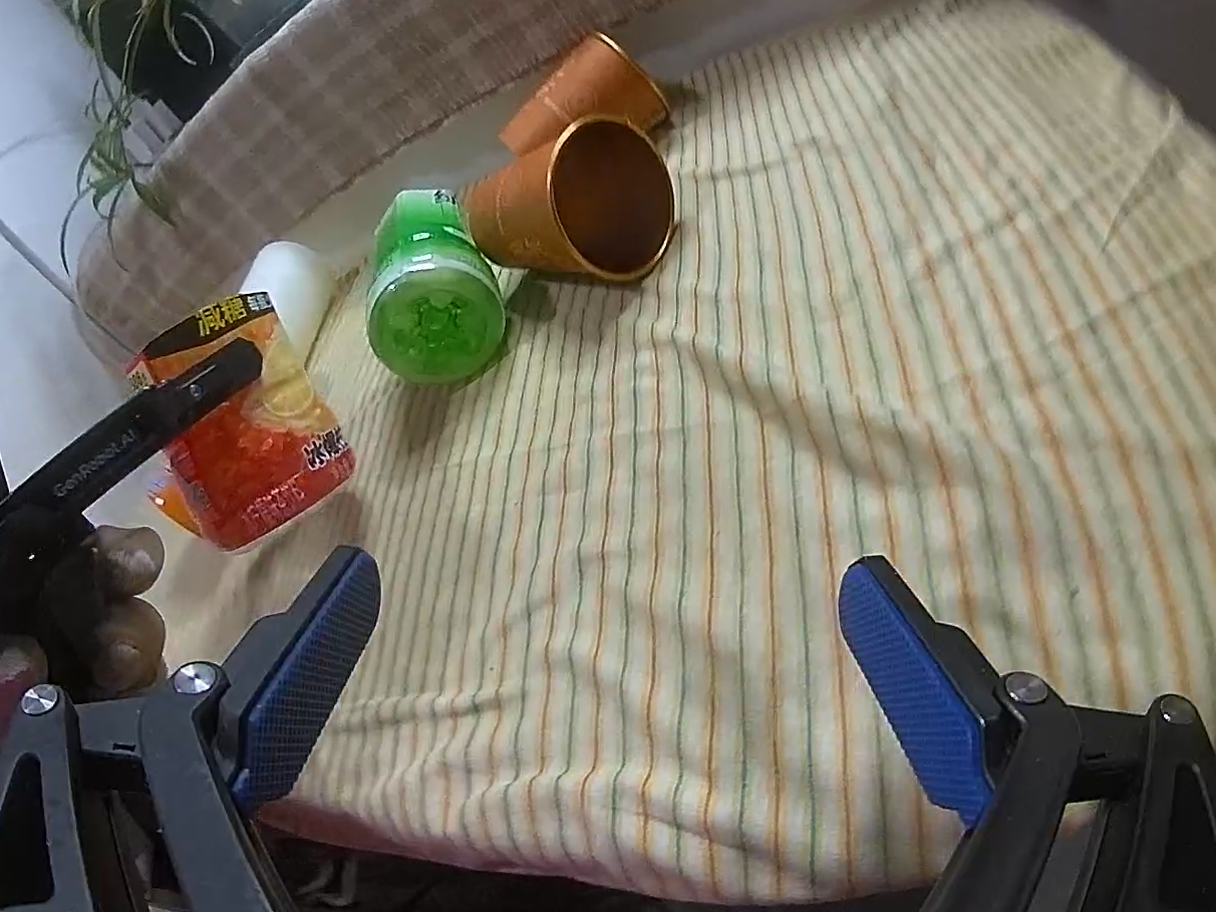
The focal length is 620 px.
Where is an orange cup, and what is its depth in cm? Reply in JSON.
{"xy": [589, 206], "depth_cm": 29.0}
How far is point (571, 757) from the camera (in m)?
0.160
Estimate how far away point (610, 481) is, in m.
0.218
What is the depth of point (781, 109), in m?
0.299
